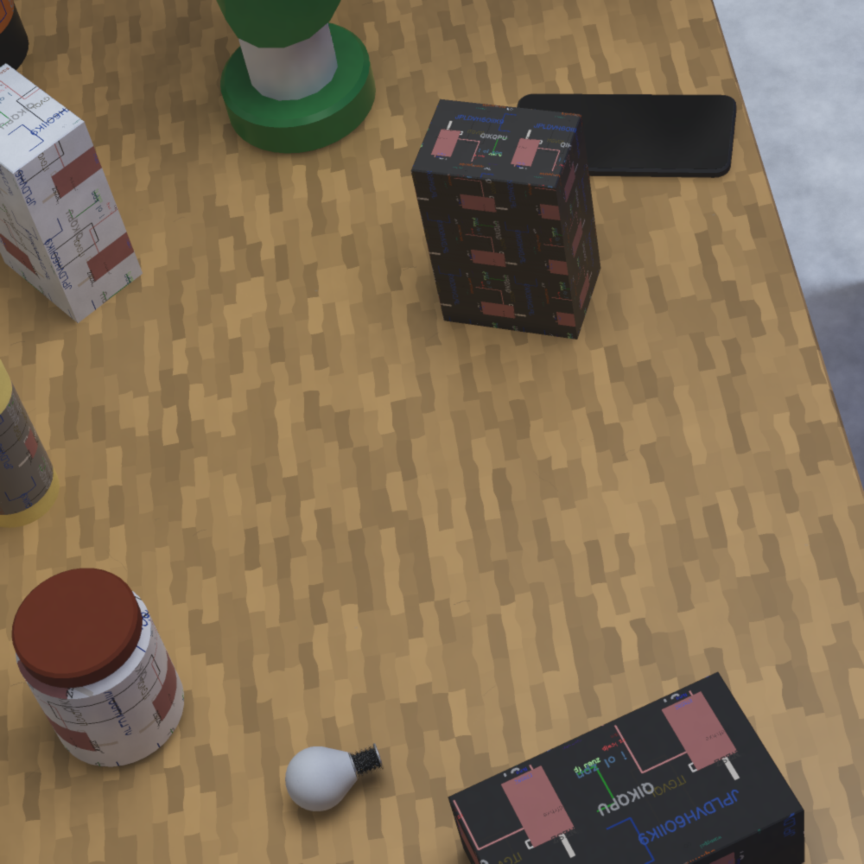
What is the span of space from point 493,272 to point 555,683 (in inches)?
11.36

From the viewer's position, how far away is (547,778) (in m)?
1.174

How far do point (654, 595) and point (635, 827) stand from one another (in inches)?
7.87

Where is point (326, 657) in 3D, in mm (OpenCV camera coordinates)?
(-66, 140, 1319)

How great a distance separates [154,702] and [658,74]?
2.065ft

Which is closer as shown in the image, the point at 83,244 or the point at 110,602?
the point at 110,602

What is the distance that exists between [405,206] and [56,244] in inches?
10.02

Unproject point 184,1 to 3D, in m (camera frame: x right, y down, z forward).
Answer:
(-0.199, -0.347, 1.712)

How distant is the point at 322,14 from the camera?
1.503 meters

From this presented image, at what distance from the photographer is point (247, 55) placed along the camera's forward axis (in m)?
1.557

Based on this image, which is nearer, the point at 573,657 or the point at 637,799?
the point at 637,799

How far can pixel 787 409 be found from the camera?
1382 mm

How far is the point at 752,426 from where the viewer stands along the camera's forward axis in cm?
137.8

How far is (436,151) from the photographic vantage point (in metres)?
1.357

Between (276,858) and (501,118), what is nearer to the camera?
(276,858)

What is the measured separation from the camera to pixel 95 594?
1.240m

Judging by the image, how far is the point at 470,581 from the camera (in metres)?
1.338
